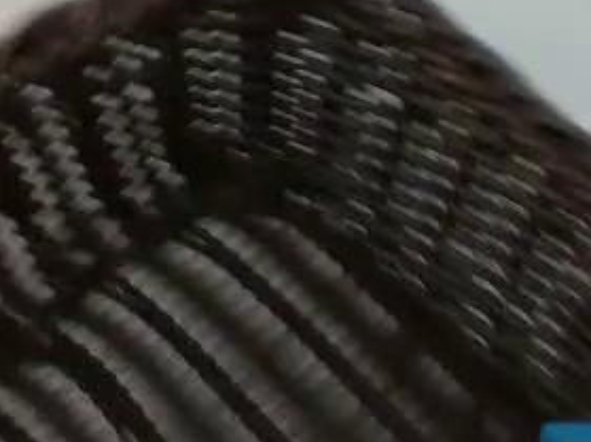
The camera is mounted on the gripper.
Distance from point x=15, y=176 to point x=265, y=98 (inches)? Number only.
3.7

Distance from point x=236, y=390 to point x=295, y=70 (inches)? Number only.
4.5

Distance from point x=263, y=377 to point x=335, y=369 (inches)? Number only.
1.0

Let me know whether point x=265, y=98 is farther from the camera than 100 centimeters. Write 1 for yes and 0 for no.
0

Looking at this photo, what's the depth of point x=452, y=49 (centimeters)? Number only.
43.1

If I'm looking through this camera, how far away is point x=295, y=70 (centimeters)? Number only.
46.5

